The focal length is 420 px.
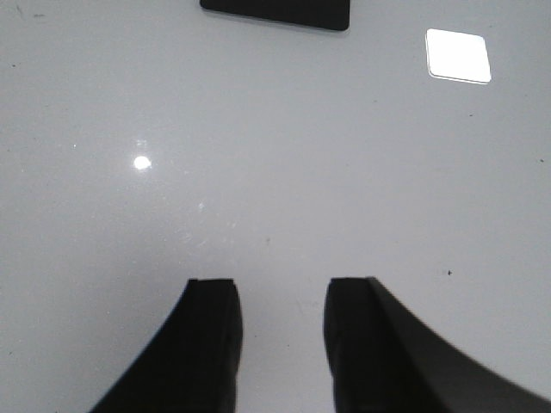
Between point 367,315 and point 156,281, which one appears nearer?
point 367,315

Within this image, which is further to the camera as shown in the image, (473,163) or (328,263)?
(473,163)

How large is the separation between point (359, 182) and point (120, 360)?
238mm

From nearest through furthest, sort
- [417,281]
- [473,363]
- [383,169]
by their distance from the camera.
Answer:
[473,363] < [417,281] < [383,169]

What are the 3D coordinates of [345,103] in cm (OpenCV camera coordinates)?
(7.2, -9.2, 42.2)

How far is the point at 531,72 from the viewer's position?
1.534 ft

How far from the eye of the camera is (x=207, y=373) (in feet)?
0.252

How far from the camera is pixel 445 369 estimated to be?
74mm

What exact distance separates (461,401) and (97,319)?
0.290 metres

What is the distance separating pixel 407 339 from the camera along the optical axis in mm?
83

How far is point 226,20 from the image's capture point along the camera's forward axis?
0.459 m

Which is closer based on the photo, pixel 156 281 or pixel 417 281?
pixel 156 281

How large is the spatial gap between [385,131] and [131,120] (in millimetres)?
238

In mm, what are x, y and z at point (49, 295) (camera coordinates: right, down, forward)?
(-162, 72, 310)

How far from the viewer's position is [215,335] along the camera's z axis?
88mm

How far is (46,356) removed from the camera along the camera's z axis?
291 millimetres

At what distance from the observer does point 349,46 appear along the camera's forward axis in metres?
0.459

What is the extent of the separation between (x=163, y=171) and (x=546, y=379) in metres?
0.340

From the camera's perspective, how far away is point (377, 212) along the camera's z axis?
0.368 m

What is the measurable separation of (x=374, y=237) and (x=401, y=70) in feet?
0.653

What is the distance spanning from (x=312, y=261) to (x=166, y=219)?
4.86 inches

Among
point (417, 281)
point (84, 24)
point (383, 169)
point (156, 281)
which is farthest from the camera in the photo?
point (84, 24)

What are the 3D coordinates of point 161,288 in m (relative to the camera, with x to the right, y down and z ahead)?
(-0.084, 0.069, 0.319)
